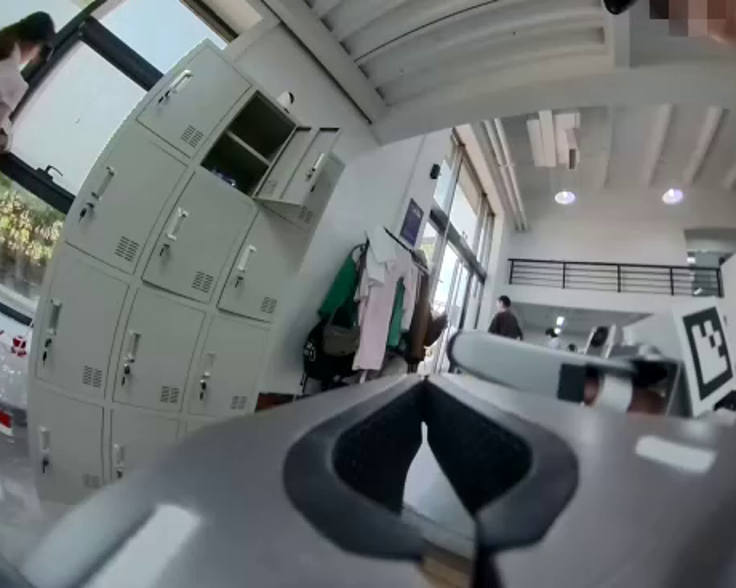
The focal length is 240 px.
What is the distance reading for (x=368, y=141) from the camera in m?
1.876

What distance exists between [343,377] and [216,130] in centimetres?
144.2

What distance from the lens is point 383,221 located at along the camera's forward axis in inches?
82.93

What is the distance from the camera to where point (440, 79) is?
52.46 inches

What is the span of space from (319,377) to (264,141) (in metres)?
1.373

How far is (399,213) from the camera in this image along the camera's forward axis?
7.406 ft

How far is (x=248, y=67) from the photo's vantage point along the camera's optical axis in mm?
1055

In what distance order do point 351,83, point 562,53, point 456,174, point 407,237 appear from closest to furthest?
point 562,53
point 351,83
point 407,237
point 456,174

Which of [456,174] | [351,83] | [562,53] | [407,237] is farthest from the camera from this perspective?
[456,174]

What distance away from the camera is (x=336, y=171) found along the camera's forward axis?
117.0cm

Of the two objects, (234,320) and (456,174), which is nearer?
(234,320)

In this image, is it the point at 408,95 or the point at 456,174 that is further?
the point at 456,174

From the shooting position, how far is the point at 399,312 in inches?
67.94

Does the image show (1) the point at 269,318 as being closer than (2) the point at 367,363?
Yes

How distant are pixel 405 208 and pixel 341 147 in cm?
92.5

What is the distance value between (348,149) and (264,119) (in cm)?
88.3

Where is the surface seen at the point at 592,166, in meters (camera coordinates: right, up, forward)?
(3.604, 1.991, 2.497)

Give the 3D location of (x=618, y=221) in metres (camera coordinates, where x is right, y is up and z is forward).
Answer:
(4.557, 1.194, 2.830)

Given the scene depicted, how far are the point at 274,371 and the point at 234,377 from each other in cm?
53.2

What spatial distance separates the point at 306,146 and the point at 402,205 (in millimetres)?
1478

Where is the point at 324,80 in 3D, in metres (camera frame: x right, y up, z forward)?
(-0.414, 1.601, 1.435)

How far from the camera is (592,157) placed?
2.338 meters

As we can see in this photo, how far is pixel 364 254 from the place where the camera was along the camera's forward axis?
1.694 m
